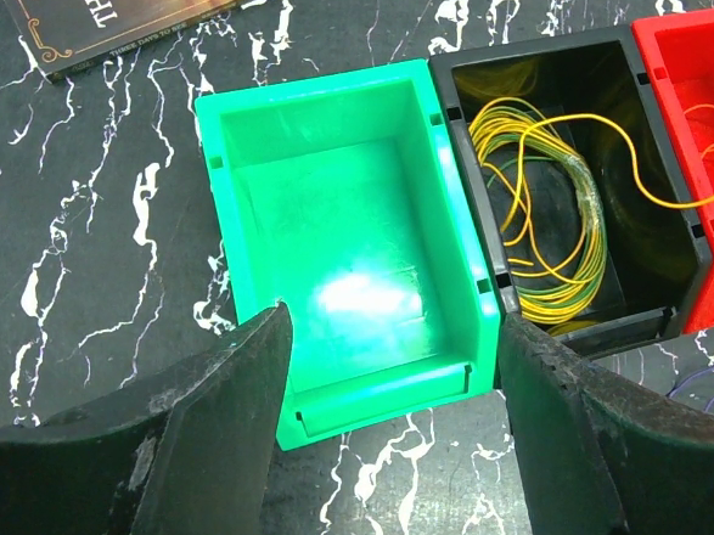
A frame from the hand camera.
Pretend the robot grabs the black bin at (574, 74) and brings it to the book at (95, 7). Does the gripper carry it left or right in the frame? left
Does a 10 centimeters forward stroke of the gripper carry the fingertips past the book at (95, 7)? No.
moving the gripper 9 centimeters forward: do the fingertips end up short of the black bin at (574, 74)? Yes.
